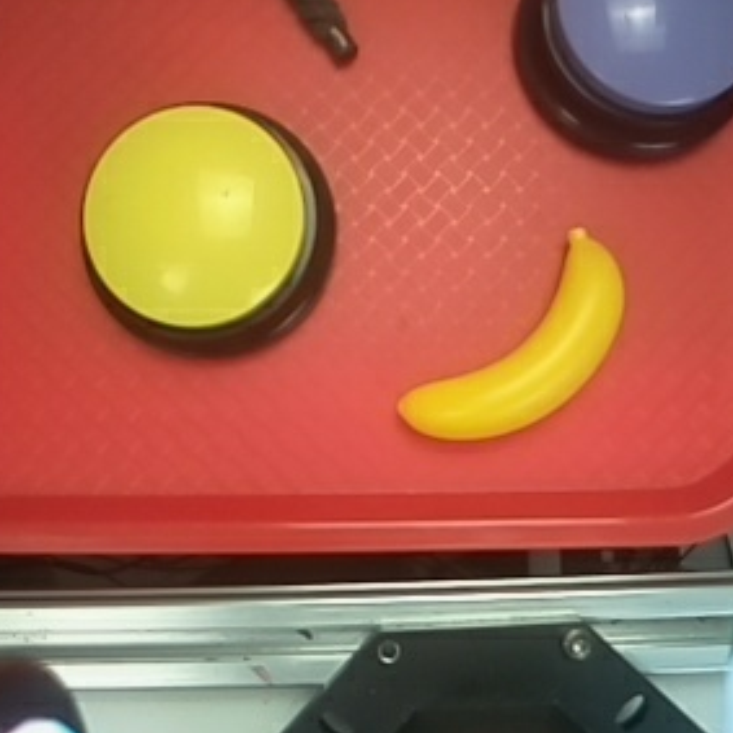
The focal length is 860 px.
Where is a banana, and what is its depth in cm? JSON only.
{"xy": [514, 392], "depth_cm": 27.6}
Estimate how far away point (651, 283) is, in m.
0.301
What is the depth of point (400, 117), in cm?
30.1
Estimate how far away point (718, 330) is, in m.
0.301
